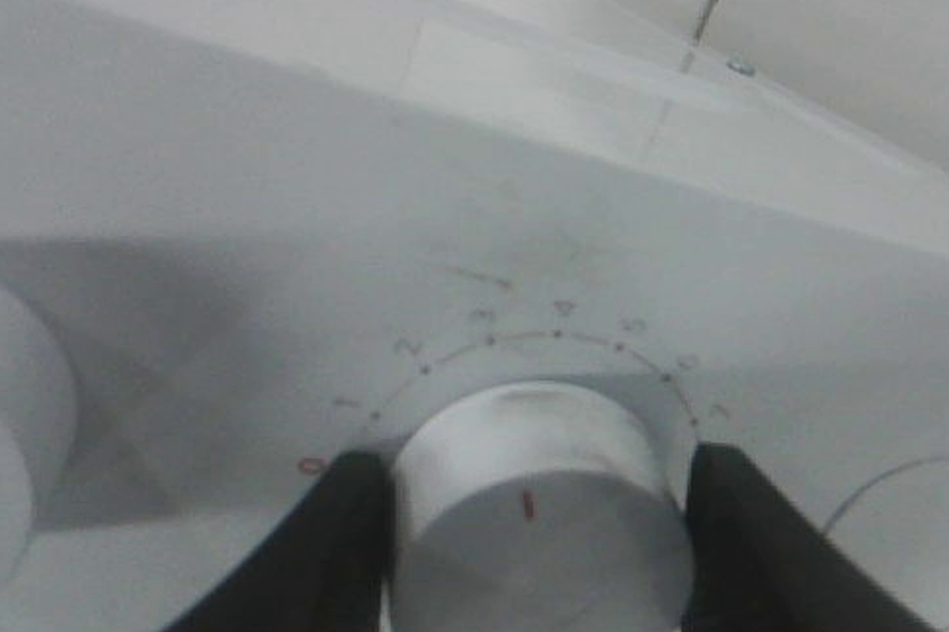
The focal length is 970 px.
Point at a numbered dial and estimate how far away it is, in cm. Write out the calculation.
Pixel: (534, 554)
Edges: (395, 539), (688, 539)
Apparent size = 688 − 395 = 293 px
Real size ≈ 3.2 cm
Distance = focal length × real size / apparent size = 970 × 3.2 / 293 = 10.6 cm
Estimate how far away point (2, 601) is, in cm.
11.8
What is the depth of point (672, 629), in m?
0.109
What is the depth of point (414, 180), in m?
0.106
